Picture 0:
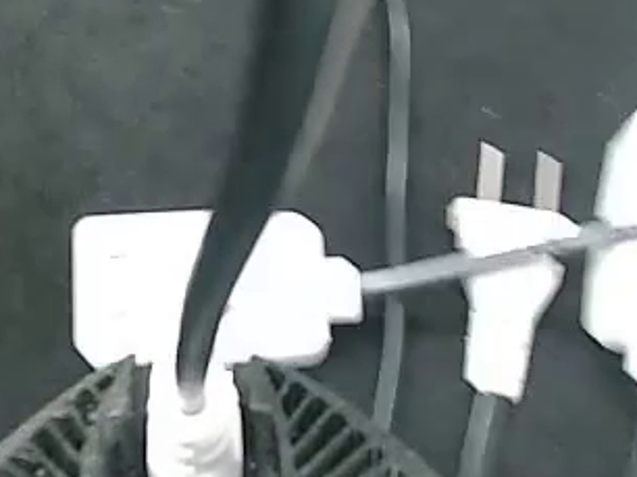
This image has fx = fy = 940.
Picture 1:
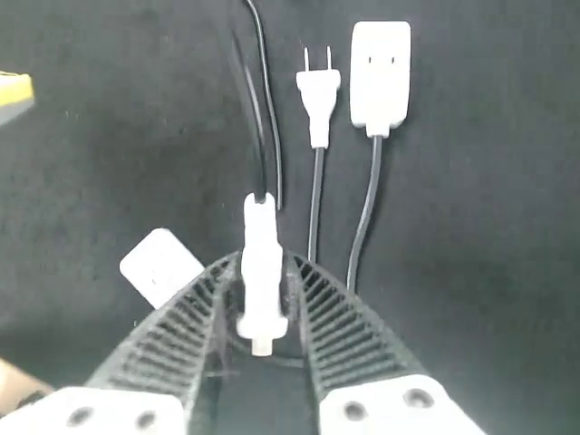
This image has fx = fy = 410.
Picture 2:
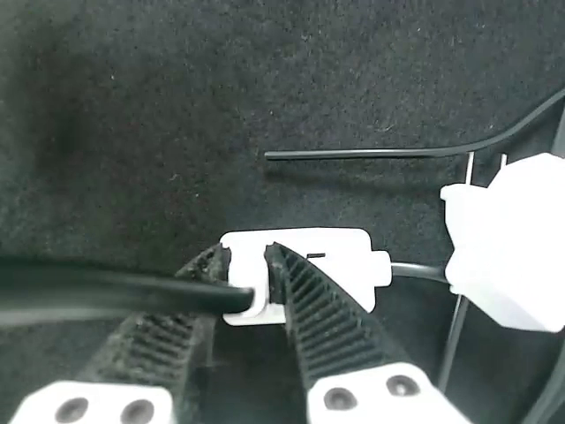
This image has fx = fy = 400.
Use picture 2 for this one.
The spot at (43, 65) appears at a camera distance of 0.15 m.
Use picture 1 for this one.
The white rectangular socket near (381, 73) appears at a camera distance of 0.22 m.
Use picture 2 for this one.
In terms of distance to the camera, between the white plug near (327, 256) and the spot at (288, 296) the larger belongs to the white plug near (327, 256).
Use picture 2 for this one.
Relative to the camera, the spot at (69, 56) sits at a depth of 0.15 m.
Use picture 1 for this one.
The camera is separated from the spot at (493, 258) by 0.22 m.
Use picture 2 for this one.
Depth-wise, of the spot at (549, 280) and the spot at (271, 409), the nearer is the spot at (549, 280).
